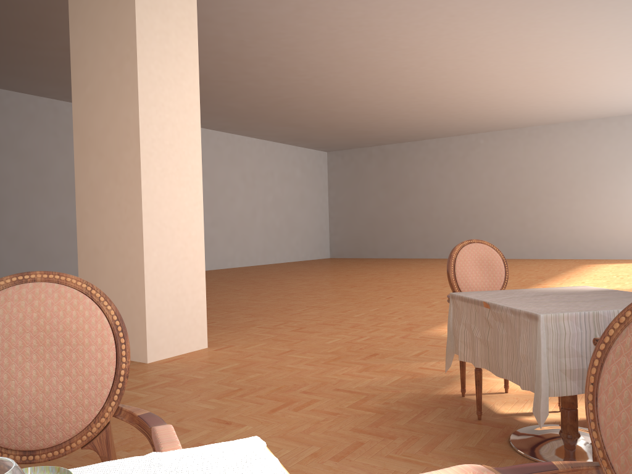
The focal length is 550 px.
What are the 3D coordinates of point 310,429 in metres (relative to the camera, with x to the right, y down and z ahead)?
(-0.03, 0.94, 2.79)

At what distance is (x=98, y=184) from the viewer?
4.60m

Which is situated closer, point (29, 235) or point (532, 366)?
point (532, 366)

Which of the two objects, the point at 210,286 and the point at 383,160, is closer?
the point at 210,286

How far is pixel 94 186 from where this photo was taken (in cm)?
464

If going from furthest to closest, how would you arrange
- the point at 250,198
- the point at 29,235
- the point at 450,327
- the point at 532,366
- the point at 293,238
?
the point at 293,238 > the point at 250,198 > the point at 29,235 > the point at 450,327 > the point at 532,366

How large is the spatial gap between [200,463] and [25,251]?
11.9 m

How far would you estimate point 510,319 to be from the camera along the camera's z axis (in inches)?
86.6

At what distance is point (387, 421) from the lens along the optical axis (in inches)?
113

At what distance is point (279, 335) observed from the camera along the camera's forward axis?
536 centimetres

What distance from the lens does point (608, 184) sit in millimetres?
15428

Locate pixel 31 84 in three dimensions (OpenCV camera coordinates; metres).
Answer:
(-5.49, -3.07, 10.55)

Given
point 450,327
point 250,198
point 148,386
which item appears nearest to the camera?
point 450,327

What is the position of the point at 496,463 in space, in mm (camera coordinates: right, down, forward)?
(767, 932, 2324)

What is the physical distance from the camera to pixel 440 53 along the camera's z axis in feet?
30.7

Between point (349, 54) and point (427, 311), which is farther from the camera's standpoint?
point (349, 54)

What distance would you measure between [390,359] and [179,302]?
1.81 m

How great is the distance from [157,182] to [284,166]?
14.2 m

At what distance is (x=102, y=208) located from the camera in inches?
181

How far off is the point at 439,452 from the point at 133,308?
9.32ft

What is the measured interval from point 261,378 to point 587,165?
1480cm

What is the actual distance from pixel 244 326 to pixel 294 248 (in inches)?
510

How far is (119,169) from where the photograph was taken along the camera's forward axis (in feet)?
14.6
